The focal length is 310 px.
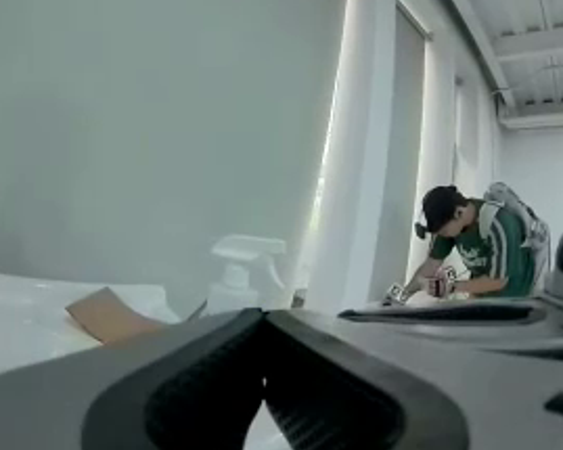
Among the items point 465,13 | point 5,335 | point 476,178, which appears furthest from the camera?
point 476,178

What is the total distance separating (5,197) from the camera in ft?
1.962

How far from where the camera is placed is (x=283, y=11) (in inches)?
43.37

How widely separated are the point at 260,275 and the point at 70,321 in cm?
41.2

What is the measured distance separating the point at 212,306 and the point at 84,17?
0.811 meters

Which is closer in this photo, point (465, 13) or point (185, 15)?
point (185, 15)

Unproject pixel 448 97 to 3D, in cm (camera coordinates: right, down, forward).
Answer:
(128.8, -92.0, 211.4)

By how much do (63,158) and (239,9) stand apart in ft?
2.589

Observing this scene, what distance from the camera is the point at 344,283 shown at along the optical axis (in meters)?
1.357

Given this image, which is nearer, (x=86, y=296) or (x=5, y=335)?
(x=5, y=335)

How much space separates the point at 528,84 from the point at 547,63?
0.410 m

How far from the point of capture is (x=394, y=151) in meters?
1.861

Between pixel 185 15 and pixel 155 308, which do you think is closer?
pixel 155 308

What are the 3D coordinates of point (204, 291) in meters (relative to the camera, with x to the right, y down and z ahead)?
(-0.258, 0.231, 1.059)

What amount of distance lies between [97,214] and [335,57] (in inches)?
49.16

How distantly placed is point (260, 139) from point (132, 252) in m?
0.594

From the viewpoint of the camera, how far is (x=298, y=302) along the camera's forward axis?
143.0 centimetres

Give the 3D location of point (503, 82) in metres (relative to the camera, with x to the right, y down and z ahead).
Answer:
(2.430, -1.423, 2.797)

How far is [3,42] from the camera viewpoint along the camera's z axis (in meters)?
0.508

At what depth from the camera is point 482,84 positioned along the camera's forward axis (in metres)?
2.730

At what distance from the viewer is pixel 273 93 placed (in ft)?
3.711

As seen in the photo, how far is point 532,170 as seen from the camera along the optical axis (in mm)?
3166

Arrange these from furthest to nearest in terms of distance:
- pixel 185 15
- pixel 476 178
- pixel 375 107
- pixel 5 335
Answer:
pixel 476 178
pixel 375 107
pixel 185 15
pixel 5 335
